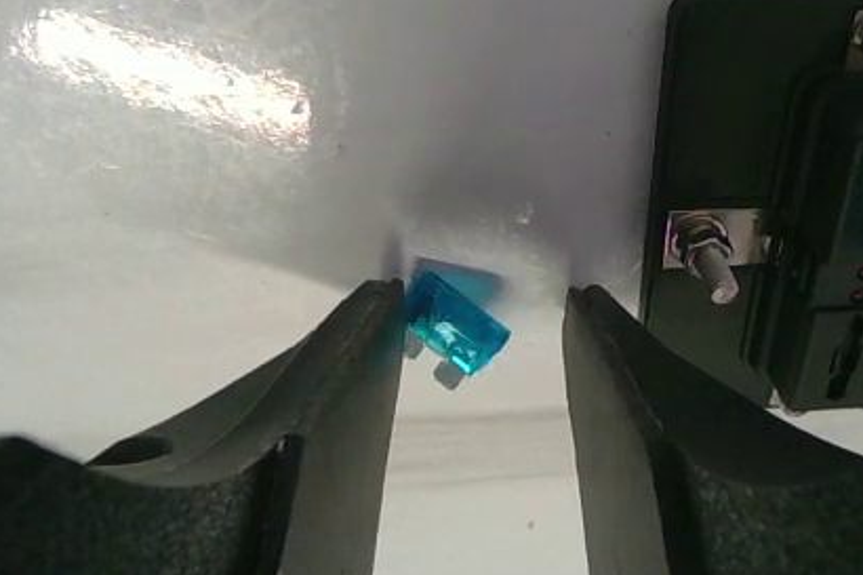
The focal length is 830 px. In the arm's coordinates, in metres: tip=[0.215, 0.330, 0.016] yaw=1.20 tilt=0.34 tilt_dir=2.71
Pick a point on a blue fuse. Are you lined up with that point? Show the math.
Blue fuse: at (447, 321)
Spot straight below the gripper: (466, 301)
Gap right in the picture ≈ -0.003 m
Gap up in the picture ≈ -0.002 m
Picture right, in the arm's axes = (cos(yaw), sin(yaw)) = (cos(1.20), sin(1.20)) = (0.362, 0.932)
Picture up, in the arm's axes = (-sin(yaw), cos(yaw)) = (-0.932, 0.362)
Move = gap right × picture right + gap up × picture up = -0.003 × (0.362, 0.932) + (-0.002) × (-0.932, 0.362) = (0.001, -0.004) m
Goal = tip + move = (0.215, 0.330) + (0.001, -0.004) = (0.216, 0.326) m
Length of the move = √(0.001² + (-0.004)²) = 0.004 m
Lined up (within 0.02 m)? 0.004 < 0.02, so yes
